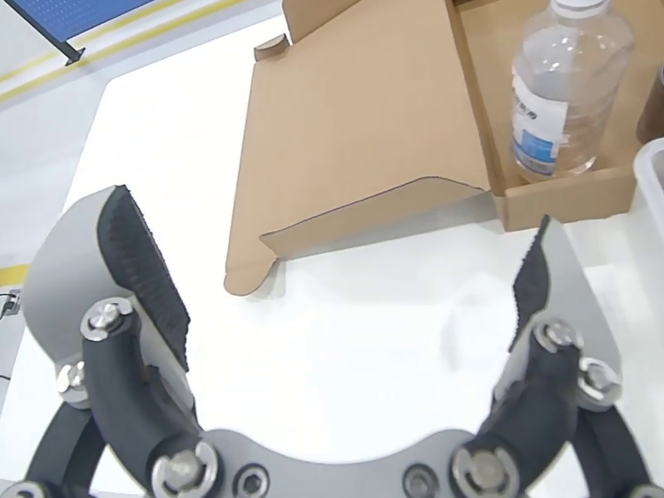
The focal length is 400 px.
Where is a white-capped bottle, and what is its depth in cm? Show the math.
Pixel: (575, 52)
Endpoints: (520, 50), (619, 83)
Size in pixels = √((619 - 520)² + (83 - 50)²) = 104 px
Actual size ≈ 6.3 cm
Distance = focal length · actual size / size in pixels = 400 · 6.3 / 104 = 24.2 cm
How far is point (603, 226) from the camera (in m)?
0.309
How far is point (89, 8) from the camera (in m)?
2.500
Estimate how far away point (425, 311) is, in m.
0.330
